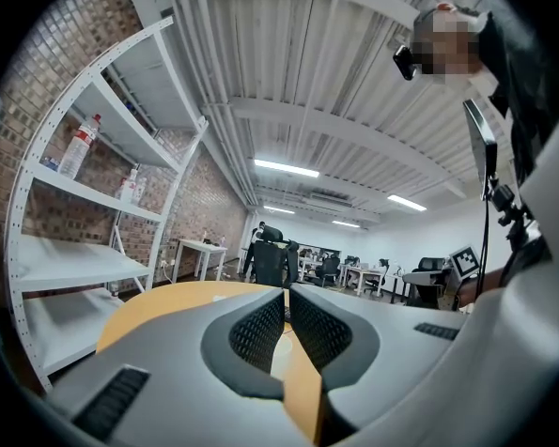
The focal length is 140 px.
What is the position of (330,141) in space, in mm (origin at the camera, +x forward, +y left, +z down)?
(2057, -831, -1363)

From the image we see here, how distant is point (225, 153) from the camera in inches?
102.00

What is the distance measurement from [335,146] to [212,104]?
1992mm

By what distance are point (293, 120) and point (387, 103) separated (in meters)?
1.248

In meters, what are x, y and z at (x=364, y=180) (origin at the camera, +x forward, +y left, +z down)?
(2.943, -1.987, -1.007)

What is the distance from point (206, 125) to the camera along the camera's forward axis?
1060 mm

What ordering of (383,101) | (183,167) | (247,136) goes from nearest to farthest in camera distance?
1. (183,167)
2. (383,101)
3. (247,136)

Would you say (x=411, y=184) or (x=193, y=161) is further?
(x=411, y=184)

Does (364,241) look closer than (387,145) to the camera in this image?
No

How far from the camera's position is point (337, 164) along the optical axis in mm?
2661

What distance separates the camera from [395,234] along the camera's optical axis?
11.955ft

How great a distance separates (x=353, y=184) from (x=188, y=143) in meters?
3.451

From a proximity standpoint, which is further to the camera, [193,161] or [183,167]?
[193,161]

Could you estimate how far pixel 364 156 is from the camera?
219.8 cm

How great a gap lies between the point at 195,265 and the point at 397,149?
401.7cm

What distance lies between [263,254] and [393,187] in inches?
135.44

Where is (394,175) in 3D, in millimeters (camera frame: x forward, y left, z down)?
(2379, -2403, -1014)

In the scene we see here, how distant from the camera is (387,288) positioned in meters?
3.244

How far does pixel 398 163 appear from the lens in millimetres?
2033

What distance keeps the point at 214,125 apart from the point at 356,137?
6.654 ft

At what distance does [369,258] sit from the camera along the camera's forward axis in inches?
167.10

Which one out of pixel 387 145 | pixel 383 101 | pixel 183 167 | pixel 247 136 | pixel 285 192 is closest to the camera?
pixel 183 167

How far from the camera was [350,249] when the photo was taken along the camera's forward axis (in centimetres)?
438.6
